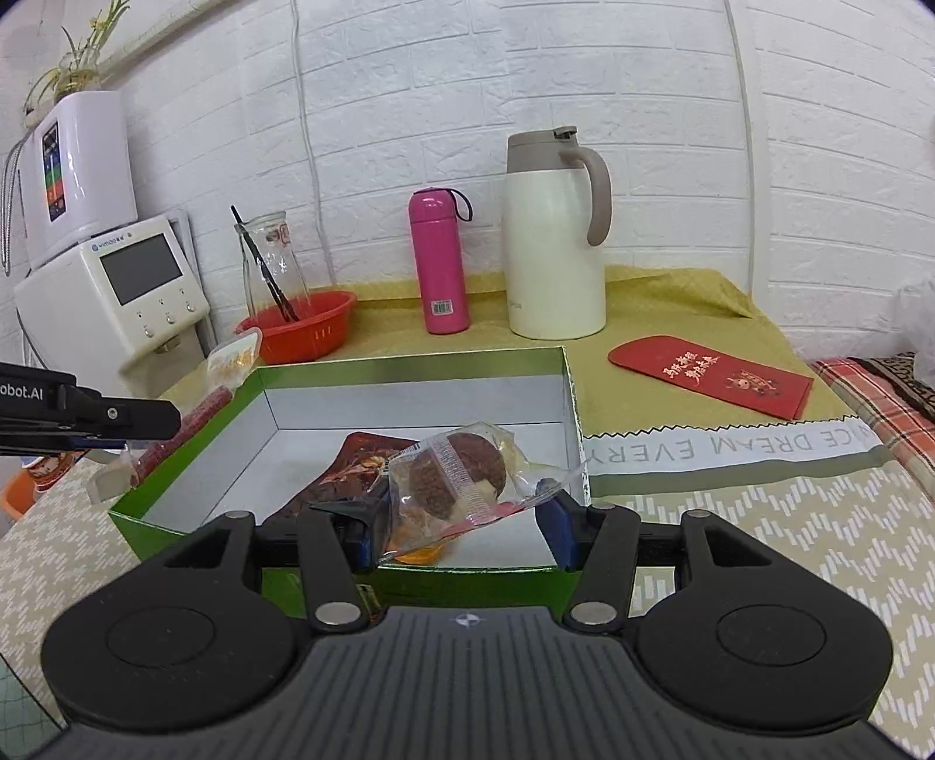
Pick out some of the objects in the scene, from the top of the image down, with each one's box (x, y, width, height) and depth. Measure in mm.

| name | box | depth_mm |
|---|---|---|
| white thermal jug | [502, 126, 110, 214] | 468 |
| pink bottle | [408, 188, 65, 146] | 537 |
| glass carafe | [235, 212, 73, 117] | 564 |
| red plastic basket | [235, 291, 122, 73] | 552 |
| red envelope | [608, 336, 205, 84] | 339 |
| green white box | [110, 347, 474, 268] | 395 |
| dark red snack bag | [264, 431, 152, 93] | 324 |

